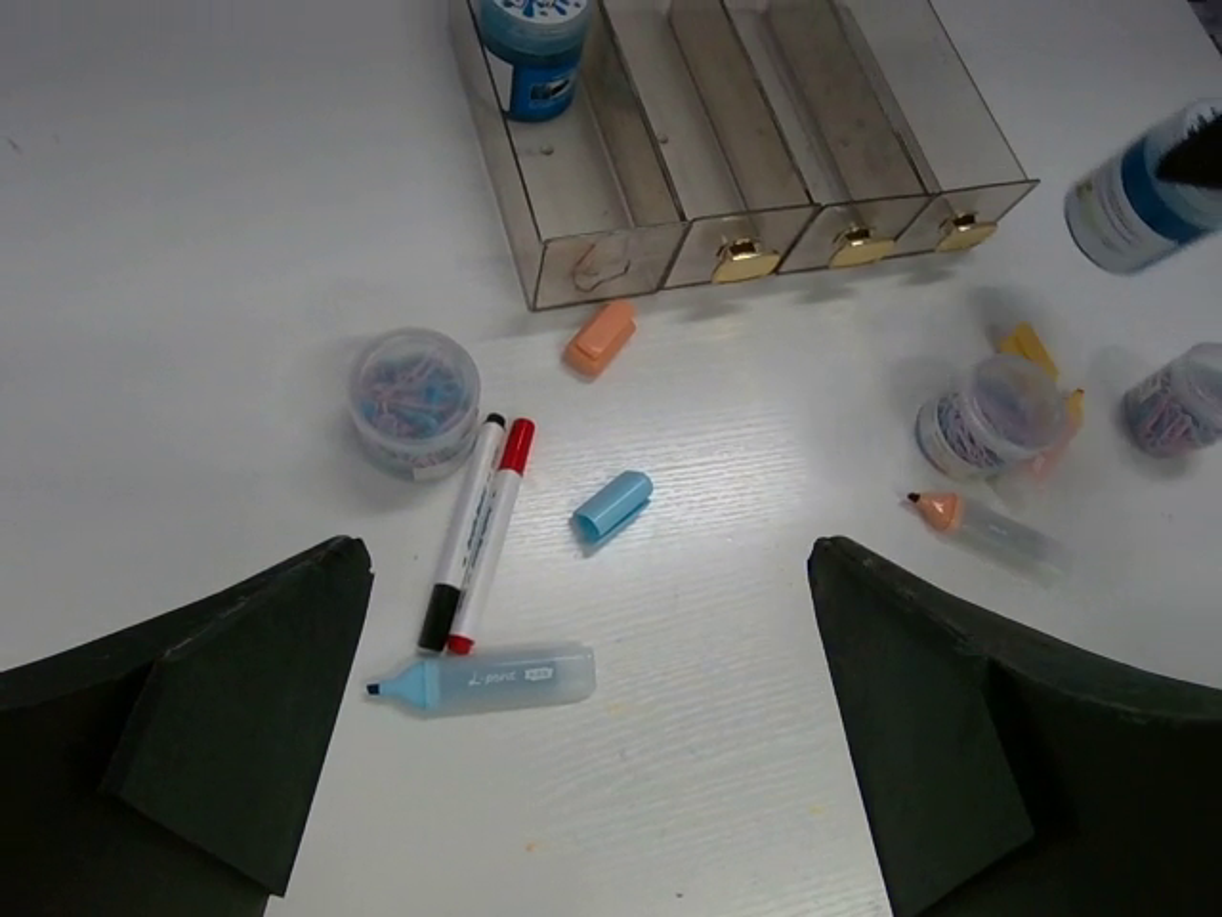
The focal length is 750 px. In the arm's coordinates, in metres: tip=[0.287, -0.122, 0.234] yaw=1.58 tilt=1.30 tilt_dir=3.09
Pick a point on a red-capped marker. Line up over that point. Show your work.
Red-capped marker: at (493, 526)
Going straight down, the gripper lands at: (510, 683)
Error right in the image ≈ -0.012 m
Error up in the image ≈ 0.073 m
Image right, in the arm's axes = (cos(yaw), sin(yaw)) = (cos(1.58), sin(1.58)) = (-0.009, 1.000)
Image up, in the arm's axes = (-sin(yaw), cos(yaw)) = (-1.000, -0.009)
Move = error right × image right + error up × image up = -0.012 × (-0.009, 1.000) + 0.073 × (-1.000, -0.009) = (-0.073, -0.013) m
Goal = tip + move = (0.287, -0.122) + (-0.073, -0.013) = (0.214, -0.135) m
Distance to move = √((-0.073)² + (-0.013)²) = 0.074 m
Lined up before the move (within 0.02 m)? 0.074 ≥ 0.02, so no
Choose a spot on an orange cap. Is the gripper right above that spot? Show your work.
Orange cap: at (604, 335)
Going straight down, the gripper lands at: (510, 683)
Error right in the image ≈ 0.041 m
Error up in the image ≈ 0.182 m
Image right, in the arm's axes = (cos(yaw), sin(yaw)) = (cos(1.58), sin(1.58)) = (-0.009, 1.000)
Image up, in the arm's axes = (-sin(yaw), cos(yaw)) = (-1.000, -0.009)
Move = error right × image right + error up × image up = 0.041 × (-0.009, 1.000) + 0.182 × (-1.000, -0.009) = (-0.182, 0.039) m
Goal = tip + move = (0.287, -0.122) + (-0.182, 0.039) = (0.105, -0.083) m
Distance to move = √((-0.182)² + 0.039²) = 0.186 m
Lined up (within 0.02 m)? 0.186 ≥ 0.02, so no
